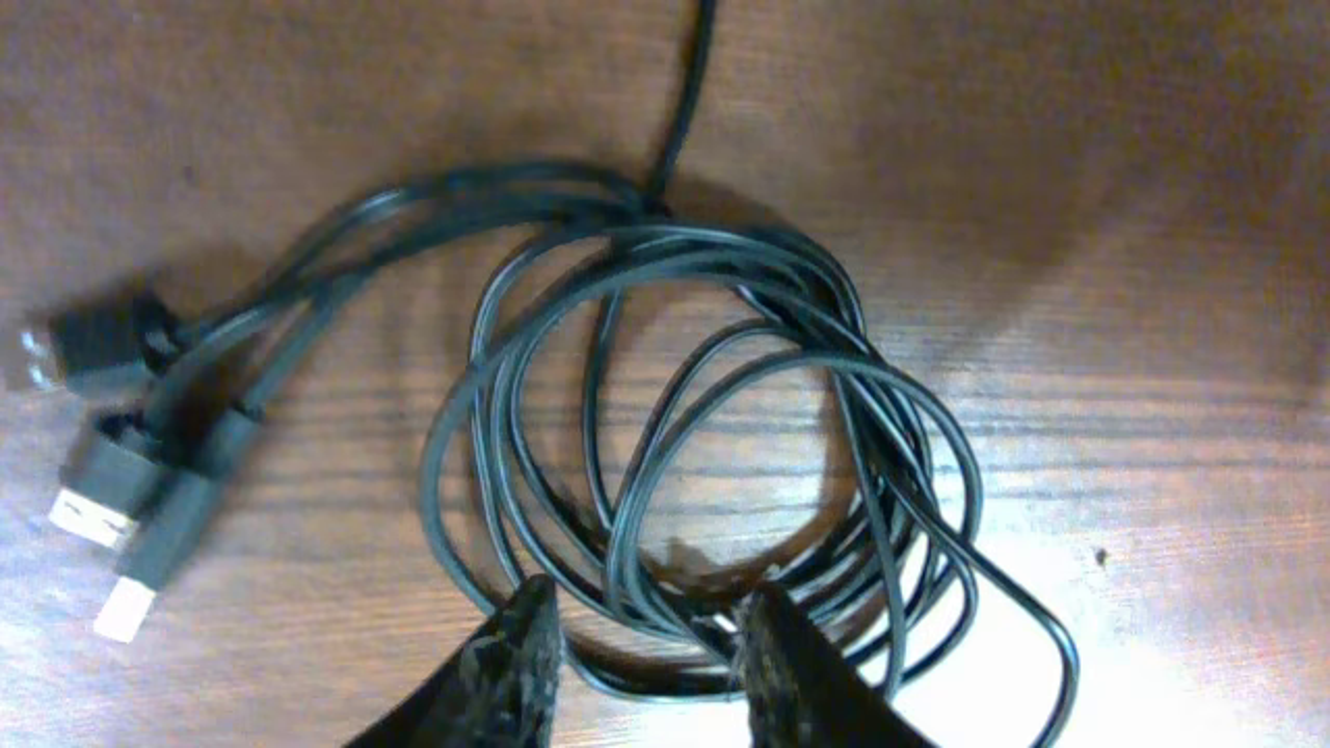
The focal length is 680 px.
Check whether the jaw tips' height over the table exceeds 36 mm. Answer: Yes.
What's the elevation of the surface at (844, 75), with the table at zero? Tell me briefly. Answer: Its height is 0 mm.
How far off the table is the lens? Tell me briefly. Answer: It's 143 mm up.
